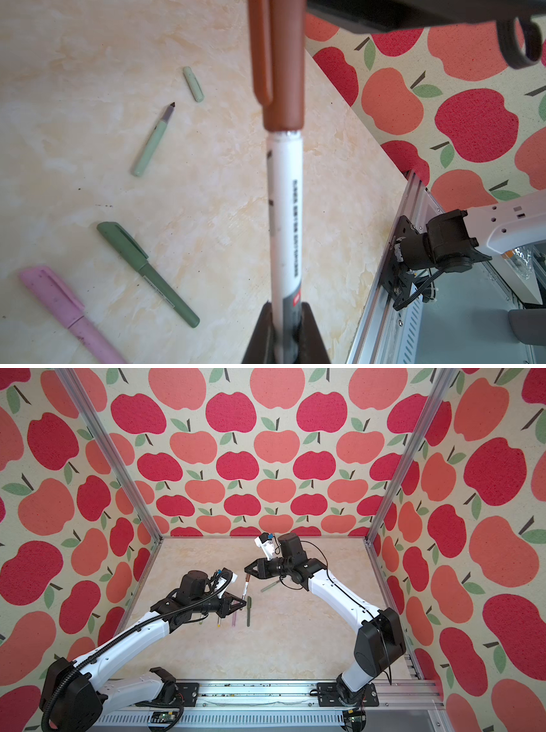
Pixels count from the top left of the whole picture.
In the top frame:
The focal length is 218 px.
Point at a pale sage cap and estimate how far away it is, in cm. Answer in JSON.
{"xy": [193, 83], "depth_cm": 34.8}
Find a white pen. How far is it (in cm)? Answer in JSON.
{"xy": [285, 217], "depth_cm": 6.1}
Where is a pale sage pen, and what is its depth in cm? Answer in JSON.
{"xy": [152, 143], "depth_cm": 27.7}
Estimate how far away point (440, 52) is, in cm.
51.4
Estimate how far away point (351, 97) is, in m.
0.676
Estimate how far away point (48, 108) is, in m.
0.241
